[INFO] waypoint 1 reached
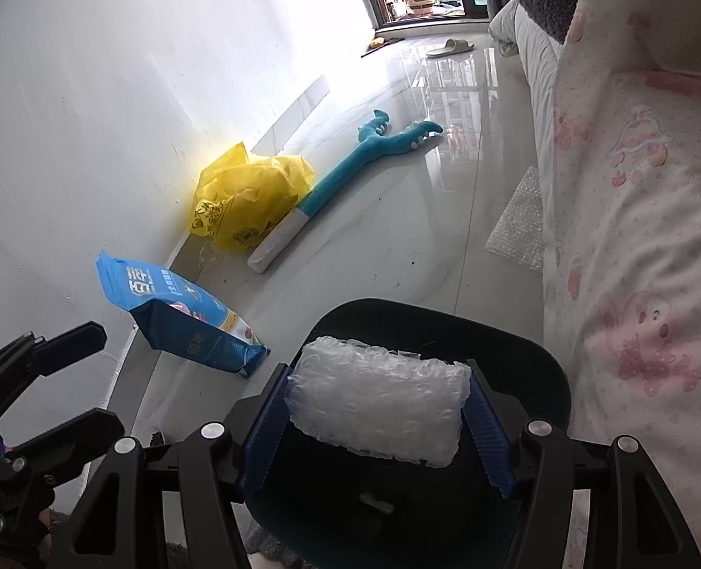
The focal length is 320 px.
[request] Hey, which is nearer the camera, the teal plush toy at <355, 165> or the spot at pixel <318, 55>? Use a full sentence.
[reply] Looking at the teal plush toy at <355, 165> and the spot at pixel <318, 55>, what sits nearer the lens is the teal plush toy at <355, 165>.
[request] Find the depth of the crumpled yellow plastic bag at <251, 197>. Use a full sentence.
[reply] The distance from the camera to the crumpled yellow plastic bag at <251, 197> is 72.4 centimeters.
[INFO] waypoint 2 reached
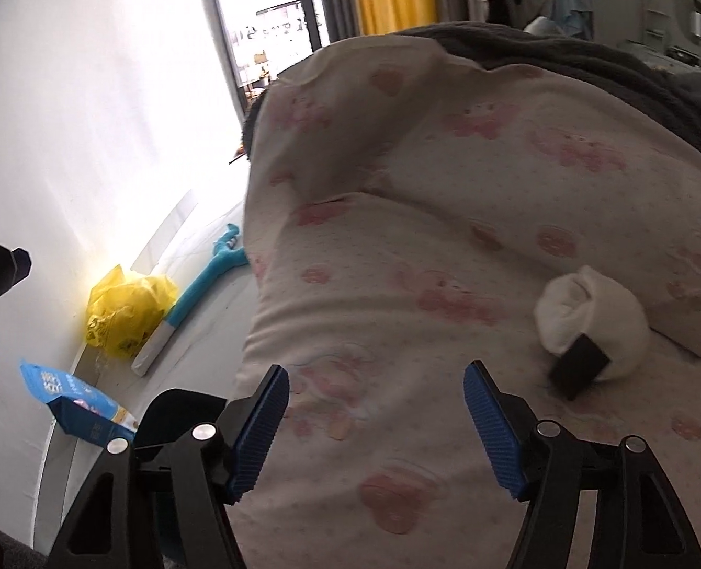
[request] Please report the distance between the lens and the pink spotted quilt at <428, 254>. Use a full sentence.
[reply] Measured from the camera, the pink spotted quilt at <428, 254> is 23.4 centimeters away.
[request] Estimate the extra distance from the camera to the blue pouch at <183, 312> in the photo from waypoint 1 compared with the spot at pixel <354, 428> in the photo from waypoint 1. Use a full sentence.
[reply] The camera's distance to the blue pouch at <183, 312> in the photo from waypoint 1 is greater than its distance to the spot at pixel <354, 428> in the photo from waypoint 1 by 36.2 centimeters.
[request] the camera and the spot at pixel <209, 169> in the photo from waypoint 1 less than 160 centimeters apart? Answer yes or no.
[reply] Yes.
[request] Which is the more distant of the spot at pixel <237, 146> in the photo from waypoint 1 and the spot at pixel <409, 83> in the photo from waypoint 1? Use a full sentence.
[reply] As for the spot at pixel <237, 146> in the photo from waypoint 1 and the spot at pixel <409, 83> in the photo from waypoint 1, the farther away is the spot at pixel <409, 83> in the photo from waypoint 1.
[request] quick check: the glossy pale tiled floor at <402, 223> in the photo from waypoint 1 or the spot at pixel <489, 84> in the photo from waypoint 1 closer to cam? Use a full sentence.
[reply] Of the glossy pale tiled floor at <402, 223> in the photo from waypoint 1 and the spot at pixel <489, 84> in the photo from waypoint 1, nearest the camera position is the glossy pale tiled floor at <402, 223> in the photo from waypoint 1.
